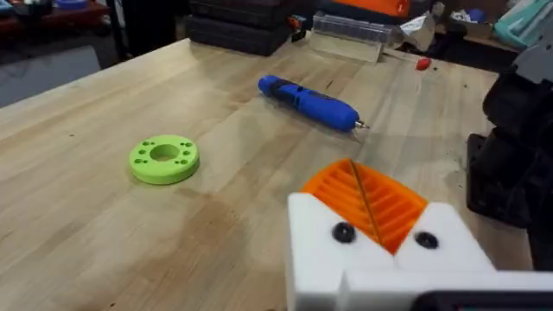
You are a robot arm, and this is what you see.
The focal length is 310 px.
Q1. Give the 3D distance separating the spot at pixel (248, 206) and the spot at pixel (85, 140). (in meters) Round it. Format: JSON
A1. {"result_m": 0.27}

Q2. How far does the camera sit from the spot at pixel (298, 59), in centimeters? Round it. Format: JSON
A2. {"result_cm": 79}

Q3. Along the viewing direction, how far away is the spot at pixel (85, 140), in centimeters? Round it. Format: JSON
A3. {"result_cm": 47}

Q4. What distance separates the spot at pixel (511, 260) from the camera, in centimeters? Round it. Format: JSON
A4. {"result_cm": 35}

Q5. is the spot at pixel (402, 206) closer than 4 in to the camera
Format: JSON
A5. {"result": false}

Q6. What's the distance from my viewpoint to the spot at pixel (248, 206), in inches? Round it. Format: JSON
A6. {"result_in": 15}

